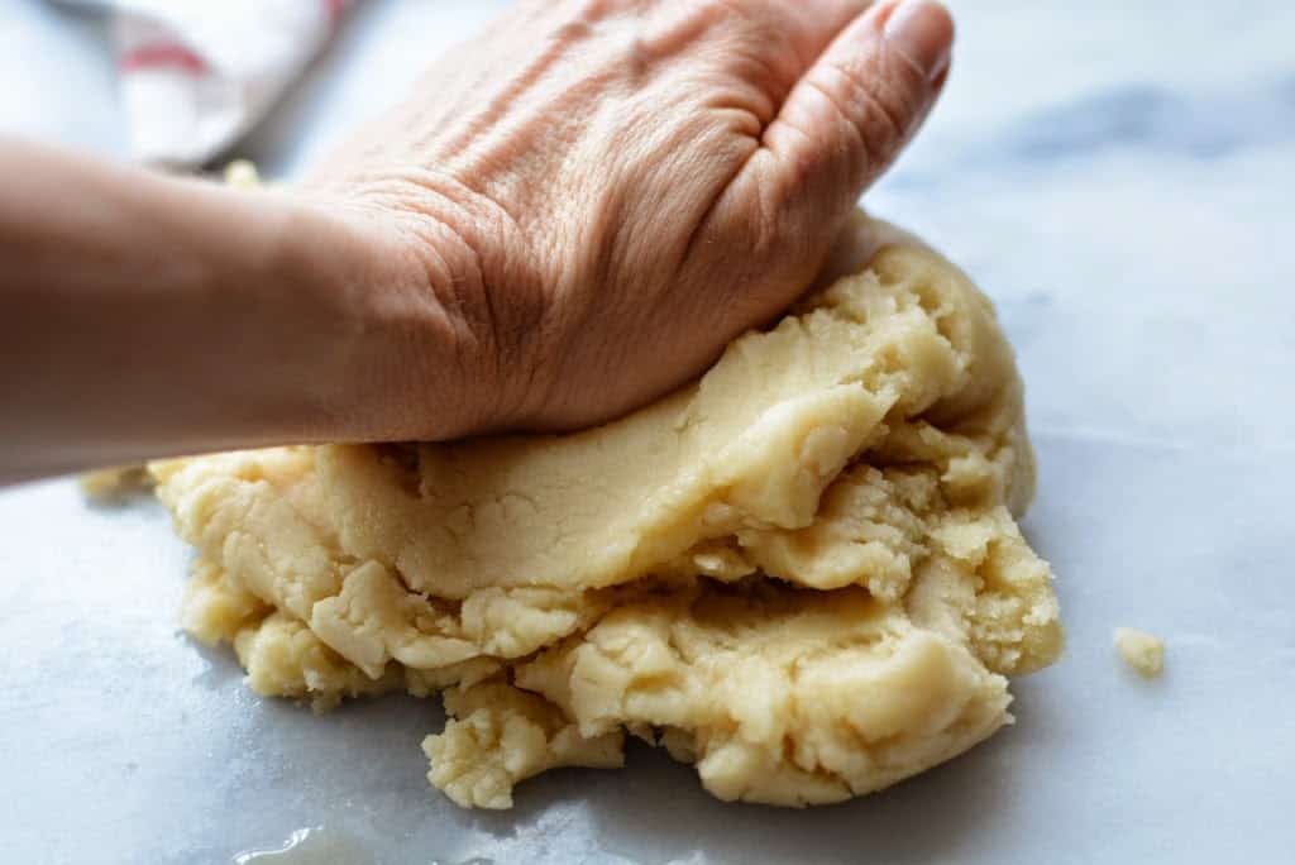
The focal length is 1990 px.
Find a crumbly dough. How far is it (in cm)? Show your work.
Position in the image: (669, 559)
Endpoints: (184, 625), (1026, 501)
Span in pixels = √((1026 - 184)² + (625 - 501)²) = 851 px
Actual span ≈ 19.5 cm
Distance = focal length × actual span / span in pixels = 1990 × 19.5 / 851 = 45.6 cm
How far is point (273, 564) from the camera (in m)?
0.466
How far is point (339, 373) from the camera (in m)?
0.420
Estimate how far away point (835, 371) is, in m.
0.454
